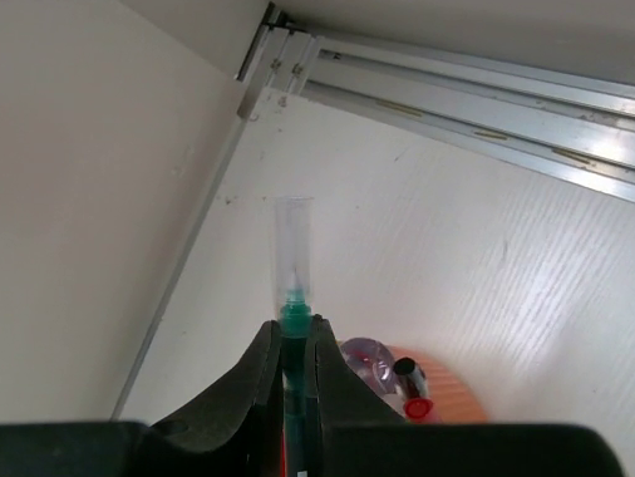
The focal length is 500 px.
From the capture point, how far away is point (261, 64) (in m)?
0.502

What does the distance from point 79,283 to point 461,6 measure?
37.6 cm

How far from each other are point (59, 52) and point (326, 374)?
36.3cm

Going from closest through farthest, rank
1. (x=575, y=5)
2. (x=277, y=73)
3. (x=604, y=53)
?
(x=575, y=5)
(x=604, y=53)
(x=277, y=73)

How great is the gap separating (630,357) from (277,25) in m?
0.422

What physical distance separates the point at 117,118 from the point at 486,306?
0.323 metres

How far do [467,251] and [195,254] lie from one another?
0.267 metres

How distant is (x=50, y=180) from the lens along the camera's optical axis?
1.280 feet

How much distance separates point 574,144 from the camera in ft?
1.061

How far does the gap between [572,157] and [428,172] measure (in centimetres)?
9.3

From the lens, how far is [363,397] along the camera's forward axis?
8.7 cm

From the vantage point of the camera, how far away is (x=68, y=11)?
1.176ft

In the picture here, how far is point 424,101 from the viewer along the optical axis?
396 millimetres

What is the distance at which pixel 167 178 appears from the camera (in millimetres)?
471

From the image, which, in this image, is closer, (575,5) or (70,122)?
(575,5)

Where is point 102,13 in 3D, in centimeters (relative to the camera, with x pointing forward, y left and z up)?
(37.5, 16.0, 16.7)

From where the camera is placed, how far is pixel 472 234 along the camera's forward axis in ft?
1.084

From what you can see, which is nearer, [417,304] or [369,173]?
[417,304]

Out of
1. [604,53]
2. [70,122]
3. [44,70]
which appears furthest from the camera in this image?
[70,122]

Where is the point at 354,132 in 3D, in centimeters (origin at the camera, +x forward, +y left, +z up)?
(40.5, -3.0, 8.5)

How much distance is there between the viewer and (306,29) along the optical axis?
1.603 ft

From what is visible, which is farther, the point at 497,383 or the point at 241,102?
the point at 241,102

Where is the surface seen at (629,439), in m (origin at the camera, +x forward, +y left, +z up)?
(0.256, -0.167, -0.108)
